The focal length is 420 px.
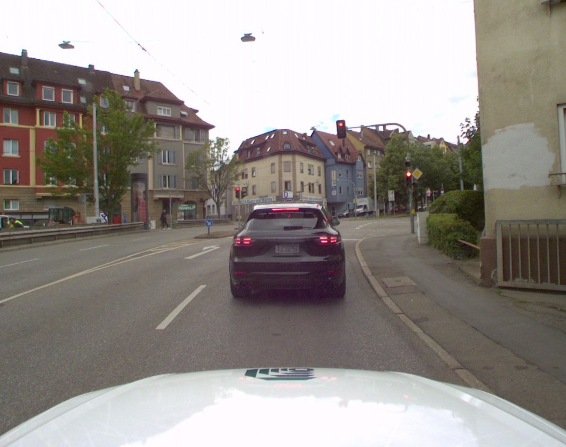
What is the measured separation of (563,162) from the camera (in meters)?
6.90

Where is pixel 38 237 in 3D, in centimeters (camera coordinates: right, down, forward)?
(-1192, 68, 2030)

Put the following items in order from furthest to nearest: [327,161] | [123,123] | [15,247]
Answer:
1. [327,161]
2. [123,123]
3. [15,247]

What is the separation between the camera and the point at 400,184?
6464 cm

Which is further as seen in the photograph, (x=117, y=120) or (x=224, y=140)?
(x=224, y=140)

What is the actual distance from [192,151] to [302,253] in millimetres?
50089

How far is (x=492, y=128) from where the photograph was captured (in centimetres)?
741

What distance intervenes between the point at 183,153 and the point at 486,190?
174 ft

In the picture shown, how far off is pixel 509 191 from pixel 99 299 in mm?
7315

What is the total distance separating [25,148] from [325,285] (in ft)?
161

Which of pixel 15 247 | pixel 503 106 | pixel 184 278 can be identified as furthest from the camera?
pixel 15 247

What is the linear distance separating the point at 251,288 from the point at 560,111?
18.9ft

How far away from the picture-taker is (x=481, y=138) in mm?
7521

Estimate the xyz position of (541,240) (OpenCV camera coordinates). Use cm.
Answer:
(418, 26, 697)

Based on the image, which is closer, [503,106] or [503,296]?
[503,296]

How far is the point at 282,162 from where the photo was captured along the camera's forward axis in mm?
70027

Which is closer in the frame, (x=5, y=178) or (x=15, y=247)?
(x=15, y=247)

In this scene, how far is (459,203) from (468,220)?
6.56 m

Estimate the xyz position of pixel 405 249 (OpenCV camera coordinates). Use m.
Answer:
(3.69, 0.76, 12.97)

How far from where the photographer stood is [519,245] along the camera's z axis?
7122mm

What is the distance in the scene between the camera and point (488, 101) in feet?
24.4

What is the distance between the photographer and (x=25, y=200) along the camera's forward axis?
1788 inches

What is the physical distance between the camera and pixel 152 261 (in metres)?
12.3
